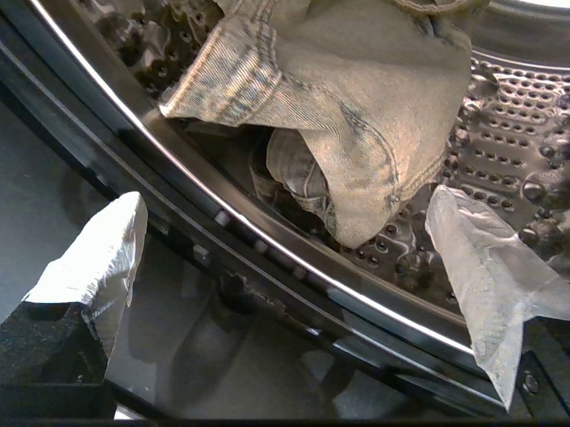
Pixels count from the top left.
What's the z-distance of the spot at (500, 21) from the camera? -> Roughly 40.8 cm.
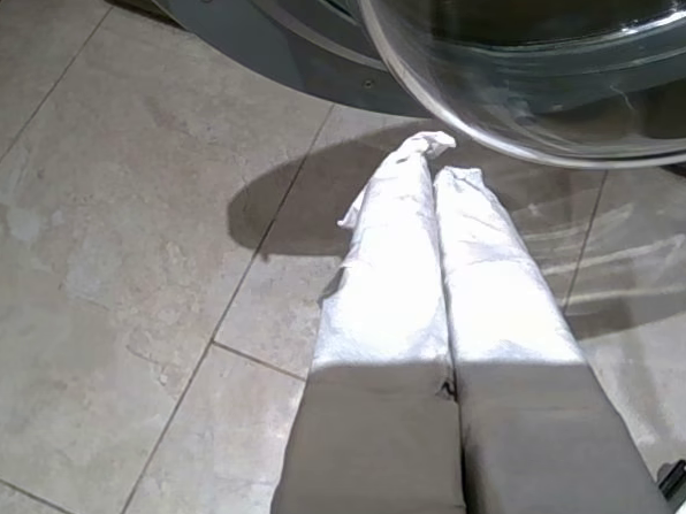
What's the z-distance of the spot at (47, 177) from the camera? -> Roughly 93.1 cm.
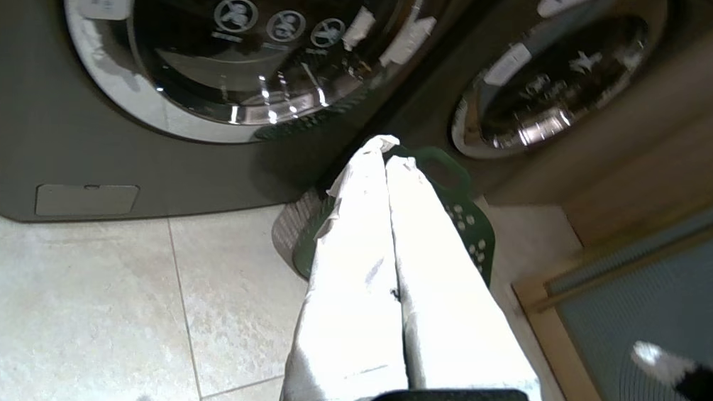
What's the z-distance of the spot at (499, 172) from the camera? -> Roughly 138.3 cm.
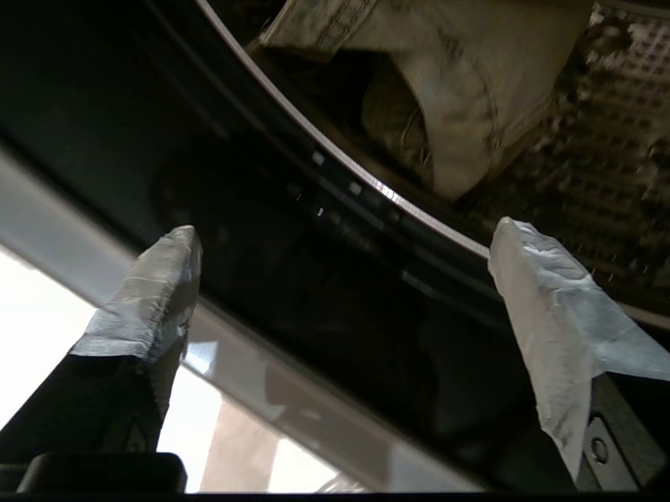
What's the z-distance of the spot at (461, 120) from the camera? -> Roughly 22.2 cm.
